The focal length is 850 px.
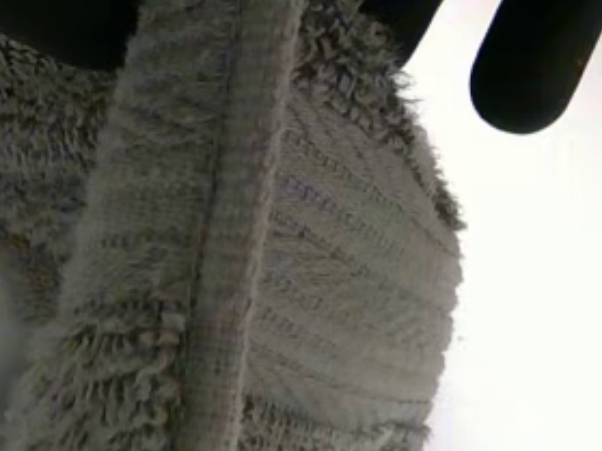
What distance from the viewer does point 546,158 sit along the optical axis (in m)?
0.422

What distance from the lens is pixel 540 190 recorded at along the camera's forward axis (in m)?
0.395

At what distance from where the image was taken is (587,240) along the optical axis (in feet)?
1.278

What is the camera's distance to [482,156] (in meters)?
0.387

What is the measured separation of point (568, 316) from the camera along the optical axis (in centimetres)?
33.8

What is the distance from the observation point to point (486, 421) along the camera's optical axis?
0.899 ft

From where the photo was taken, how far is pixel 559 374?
31.1cm

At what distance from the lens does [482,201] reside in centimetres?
36.1

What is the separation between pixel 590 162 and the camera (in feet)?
1.471

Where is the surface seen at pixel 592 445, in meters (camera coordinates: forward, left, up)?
(0.295, -0.095, -0.071)
